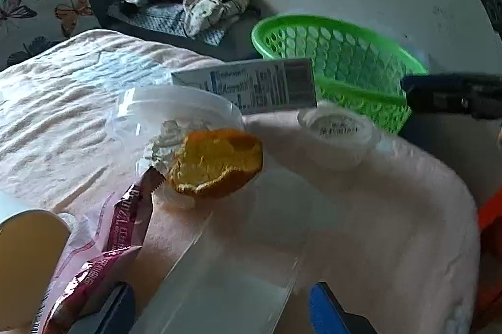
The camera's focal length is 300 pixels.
If the image centre were the origin and the x-axis pointed right, would the white paper cup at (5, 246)'s x value be negative or positive?
negative

Looking at this photo, which side of the orange peel holds the white paper cup, left or right?
left

